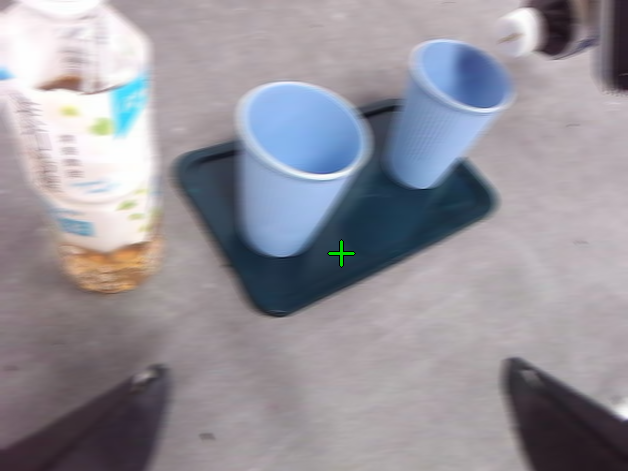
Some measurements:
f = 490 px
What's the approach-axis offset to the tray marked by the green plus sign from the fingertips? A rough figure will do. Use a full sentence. The tray marked by the green plus sign lies ahead of the gripper tips, along the gripper axis, by 27 centimetres.
